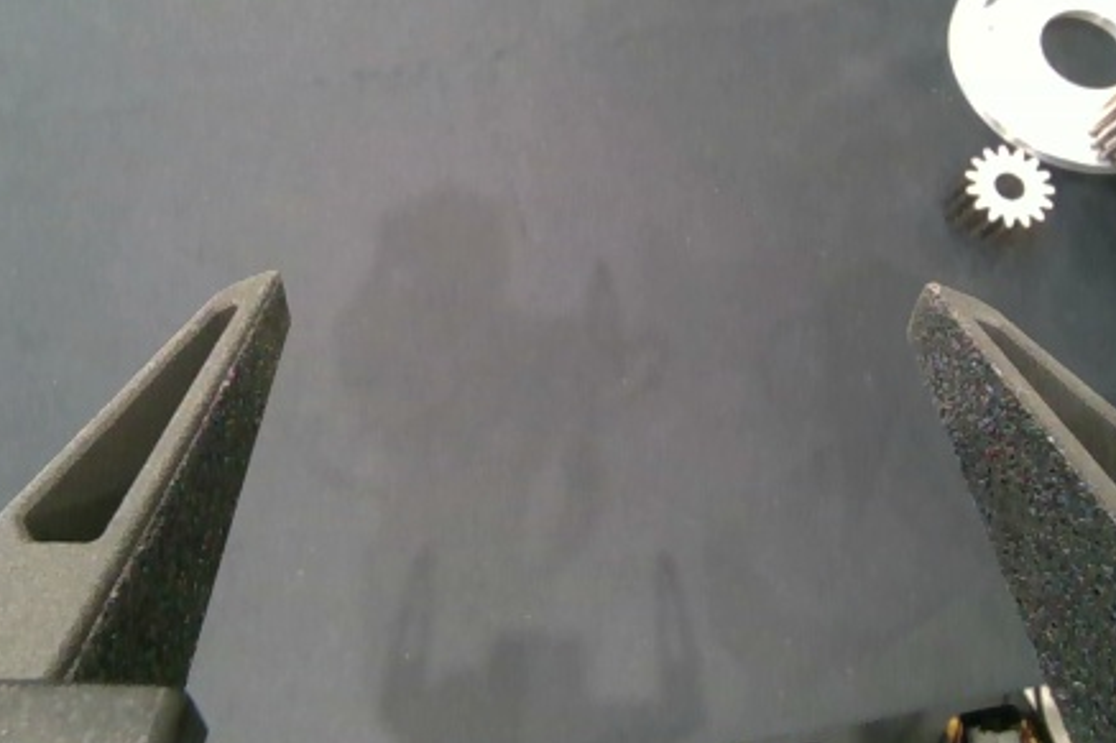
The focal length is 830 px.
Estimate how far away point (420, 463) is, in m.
0.376
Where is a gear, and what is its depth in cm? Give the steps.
Pixel: (1004, 192)
Endpoints: (981, 236), (1028, 157)
Apparent size = √((1028 − 981)² + (236 − 157)²) = 92 px
Actual size ≈ 4.3 cm
Depth = focal length × actual size ÷ apparent size = 830 × 4.3 ÷ 92 = 38.8 cm
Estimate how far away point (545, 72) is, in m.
0.437
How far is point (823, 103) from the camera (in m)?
0.434
